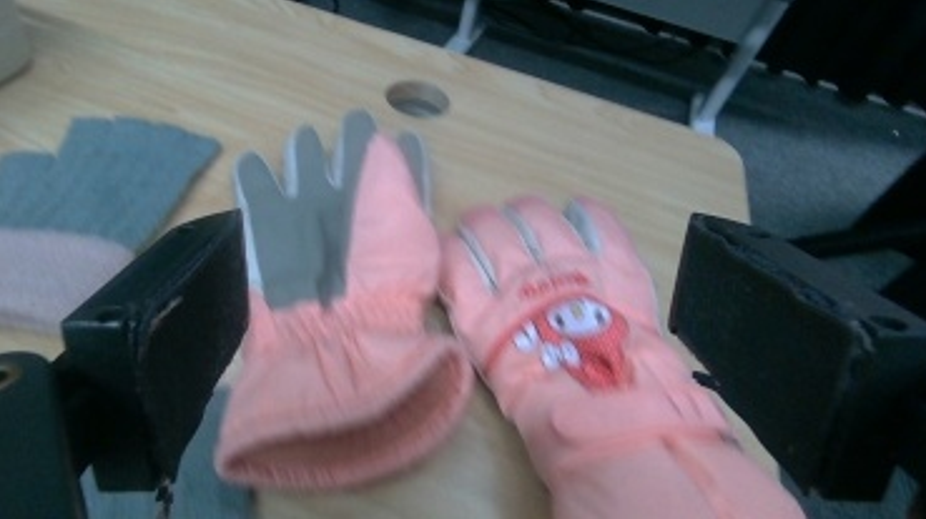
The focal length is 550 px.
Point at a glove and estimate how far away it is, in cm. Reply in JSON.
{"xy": [638, 455], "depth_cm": 19.3}
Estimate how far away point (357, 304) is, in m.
0.236
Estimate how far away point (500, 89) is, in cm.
44.8
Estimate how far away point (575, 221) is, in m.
0.289
